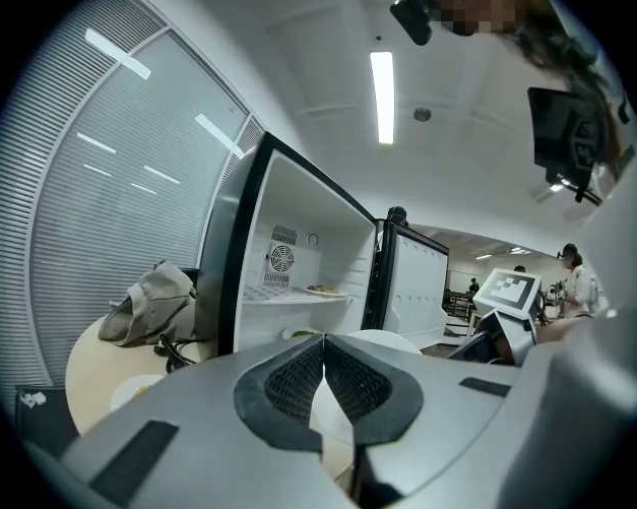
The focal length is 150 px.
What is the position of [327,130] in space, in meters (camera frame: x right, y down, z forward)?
(0.166, -2.367, 2.467)

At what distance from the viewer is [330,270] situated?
0.545 metres

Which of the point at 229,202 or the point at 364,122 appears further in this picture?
the point at 364,122

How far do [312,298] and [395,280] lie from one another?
274 millimetres

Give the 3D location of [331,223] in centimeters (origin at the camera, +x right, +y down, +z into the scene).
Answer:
(4.3, -10.2, 48.9)

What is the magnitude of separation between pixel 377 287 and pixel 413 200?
2.792 meters

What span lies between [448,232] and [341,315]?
296.2 centimetres

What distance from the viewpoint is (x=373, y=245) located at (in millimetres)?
461

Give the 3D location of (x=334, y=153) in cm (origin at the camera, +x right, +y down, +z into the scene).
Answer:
(36.0, -227.4, 310.0)

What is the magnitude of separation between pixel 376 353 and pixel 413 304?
20.48 inches

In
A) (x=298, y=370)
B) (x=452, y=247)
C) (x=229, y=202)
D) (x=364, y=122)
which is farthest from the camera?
(x=452, y=247)

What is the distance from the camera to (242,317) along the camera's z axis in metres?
0.380

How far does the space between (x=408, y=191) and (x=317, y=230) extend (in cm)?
280.4

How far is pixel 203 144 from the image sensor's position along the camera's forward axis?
34.79 inches

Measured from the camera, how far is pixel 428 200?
7.767ft

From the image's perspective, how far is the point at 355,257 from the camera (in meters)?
0.490

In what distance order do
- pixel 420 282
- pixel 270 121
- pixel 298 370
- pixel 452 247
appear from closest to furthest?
1. pixel 298 370
2. pixel 420 282
3. pixel 270 121
4. pixel 452 247

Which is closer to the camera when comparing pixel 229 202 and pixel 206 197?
pixel 229 202

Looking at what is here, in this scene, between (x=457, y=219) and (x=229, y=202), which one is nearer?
(x=229, y=202)

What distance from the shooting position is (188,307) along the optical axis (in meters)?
0.393

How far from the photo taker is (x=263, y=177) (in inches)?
7.75

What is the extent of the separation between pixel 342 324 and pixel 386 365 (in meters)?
0.448

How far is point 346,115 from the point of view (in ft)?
6.688
